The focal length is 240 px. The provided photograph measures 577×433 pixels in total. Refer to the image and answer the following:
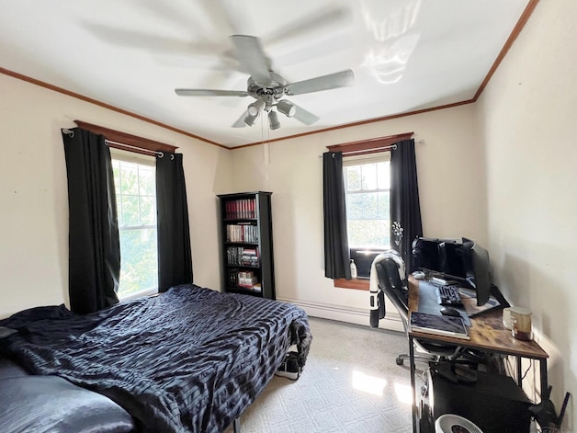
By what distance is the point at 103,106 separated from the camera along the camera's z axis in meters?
2.37

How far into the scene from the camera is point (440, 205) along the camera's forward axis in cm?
270

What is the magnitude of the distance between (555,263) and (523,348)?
0.45 metres

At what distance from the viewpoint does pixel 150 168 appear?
2871 millimetres

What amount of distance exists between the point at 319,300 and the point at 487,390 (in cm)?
229

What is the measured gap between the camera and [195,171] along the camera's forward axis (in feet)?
11.1

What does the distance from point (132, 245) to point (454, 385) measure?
3.05m

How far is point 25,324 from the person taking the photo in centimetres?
168

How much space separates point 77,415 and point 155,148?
104 inches

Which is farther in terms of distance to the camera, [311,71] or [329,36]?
[311,71]

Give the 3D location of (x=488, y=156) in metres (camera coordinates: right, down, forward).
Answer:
(1.82, -0.54, 2.16)

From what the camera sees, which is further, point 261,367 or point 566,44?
point 261,367

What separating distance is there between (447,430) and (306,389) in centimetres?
121

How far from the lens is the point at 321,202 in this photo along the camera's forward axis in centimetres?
332

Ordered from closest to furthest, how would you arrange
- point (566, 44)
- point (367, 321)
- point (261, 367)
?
point (566, 44) → point (261, 367) → point (367, 321)

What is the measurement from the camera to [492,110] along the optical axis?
2.01 metres

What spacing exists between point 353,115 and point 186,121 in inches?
79.1

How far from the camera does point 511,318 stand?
4.32ft

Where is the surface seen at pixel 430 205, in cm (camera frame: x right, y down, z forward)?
(164, -13, 274)

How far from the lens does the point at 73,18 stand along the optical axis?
4.38 ft

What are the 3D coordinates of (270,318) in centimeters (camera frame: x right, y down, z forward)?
(-15, 84, 194)

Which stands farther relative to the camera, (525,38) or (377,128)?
(377,128)

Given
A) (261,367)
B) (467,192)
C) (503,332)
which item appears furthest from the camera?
(467,192)
